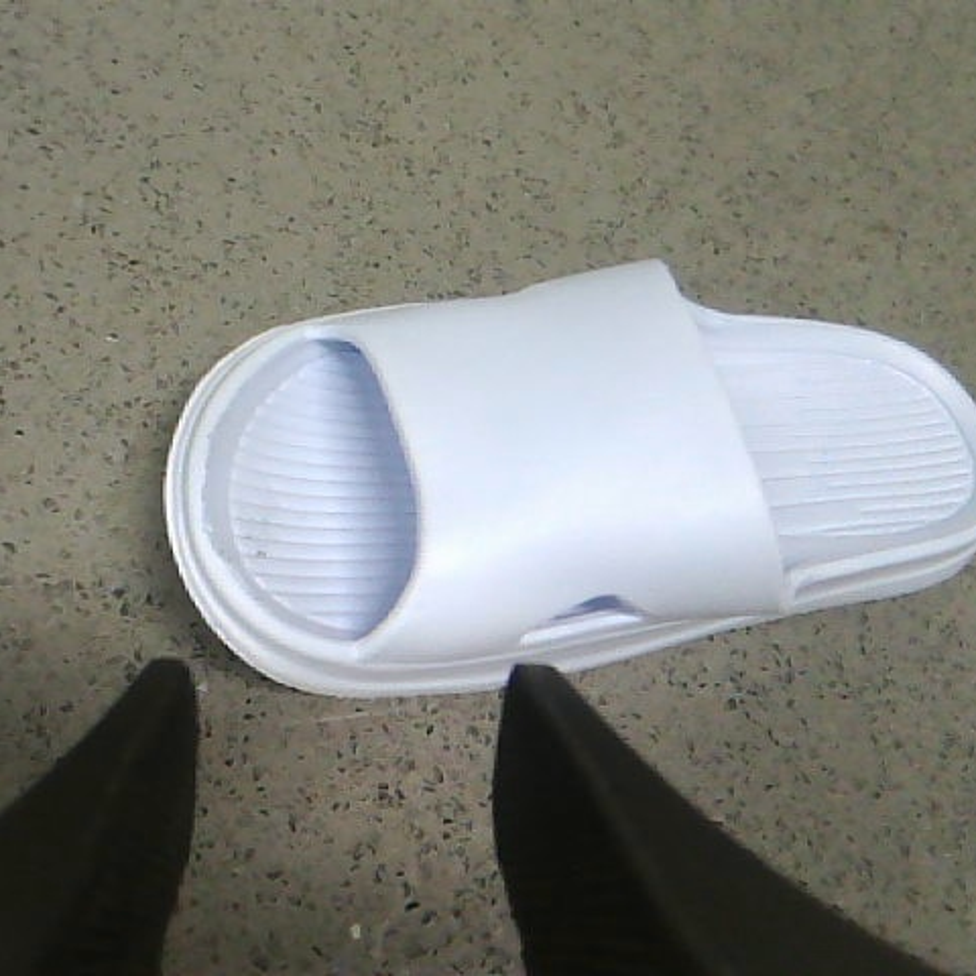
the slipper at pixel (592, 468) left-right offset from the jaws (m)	right 0.05
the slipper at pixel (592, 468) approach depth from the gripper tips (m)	0.10
